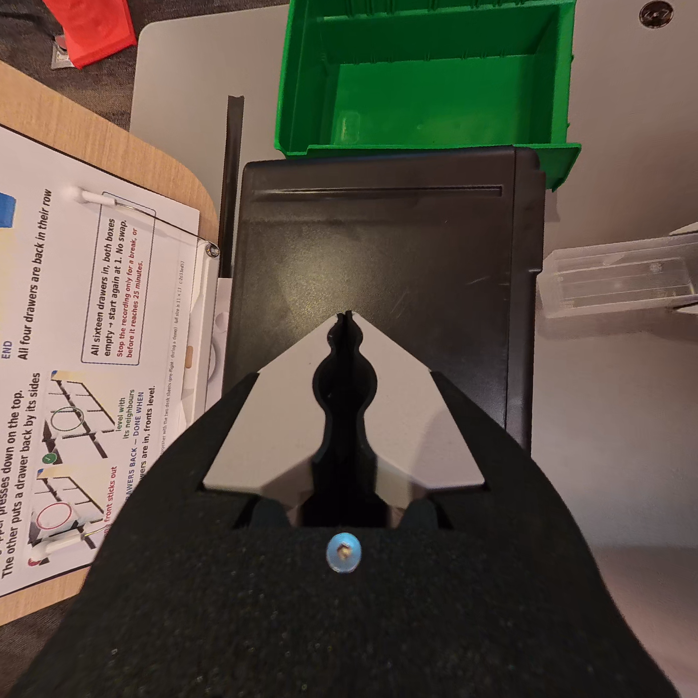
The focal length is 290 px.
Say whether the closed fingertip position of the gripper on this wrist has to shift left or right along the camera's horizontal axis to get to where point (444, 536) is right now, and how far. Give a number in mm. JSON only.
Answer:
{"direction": "right", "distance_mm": 17}

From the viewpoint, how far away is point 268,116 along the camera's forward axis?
1.338 feet

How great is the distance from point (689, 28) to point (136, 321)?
2.195 ft

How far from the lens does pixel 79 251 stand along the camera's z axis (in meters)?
0.204

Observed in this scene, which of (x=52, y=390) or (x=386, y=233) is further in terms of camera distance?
(x=52, y=390)

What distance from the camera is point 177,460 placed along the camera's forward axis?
0.226 ft

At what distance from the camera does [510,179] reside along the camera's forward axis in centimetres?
14.6

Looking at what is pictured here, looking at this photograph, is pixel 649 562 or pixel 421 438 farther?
pixel 649 562

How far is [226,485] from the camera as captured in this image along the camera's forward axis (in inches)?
2.52

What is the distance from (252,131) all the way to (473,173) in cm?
39.2

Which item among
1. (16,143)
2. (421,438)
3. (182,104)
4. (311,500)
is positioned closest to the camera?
(421,438)

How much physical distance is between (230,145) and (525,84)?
390 millimetres

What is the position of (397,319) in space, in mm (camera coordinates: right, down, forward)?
(25, -15, 150)

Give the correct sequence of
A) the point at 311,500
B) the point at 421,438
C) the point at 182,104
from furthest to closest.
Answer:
the point at 182,104, the point at 311,500, the point at 421,438

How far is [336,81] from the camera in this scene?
394 millimetres

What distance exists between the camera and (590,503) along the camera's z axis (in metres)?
0.320

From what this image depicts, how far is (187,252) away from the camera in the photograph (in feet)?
0.838

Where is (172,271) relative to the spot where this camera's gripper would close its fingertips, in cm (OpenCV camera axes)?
(-14.9, -5.1, 9.4)

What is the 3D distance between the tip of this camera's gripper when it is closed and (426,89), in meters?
0.402

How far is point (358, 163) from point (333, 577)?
0.178 m

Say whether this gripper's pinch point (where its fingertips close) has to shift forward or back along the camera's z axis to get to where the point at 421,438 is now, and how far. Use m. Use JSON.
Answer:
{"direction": "back", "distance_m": 0.078}

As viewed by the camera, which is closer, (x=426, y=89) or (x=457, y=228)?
(x=457, y=228)

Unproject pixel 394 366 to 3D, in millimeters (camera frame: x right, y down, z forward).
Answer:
(16, 6, 100)

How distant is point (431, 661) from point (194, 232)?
302 mm

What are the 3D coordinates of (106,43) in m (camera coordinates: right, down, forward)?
(-0.976, -1.230, 1.180)

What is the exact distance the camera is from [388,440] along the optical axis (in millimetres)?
74

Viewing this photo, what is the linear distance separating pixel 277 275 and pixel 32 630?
1.885m
